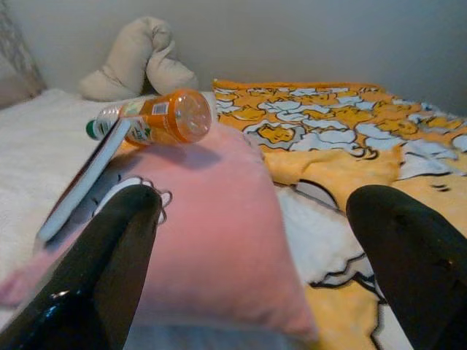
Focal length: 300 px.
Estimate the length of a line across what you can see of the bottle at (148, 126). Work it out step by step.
Physical size ~ 4.7 cm
Edges: (147, 99), (149, 143)
Apparent size = sqrt((149 - 147)**2 + (143 - 99)**2) = 44 px
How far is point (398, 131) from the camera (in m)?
0.761
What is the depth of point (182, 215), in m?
0.262
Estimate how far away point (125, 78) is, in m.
1.141
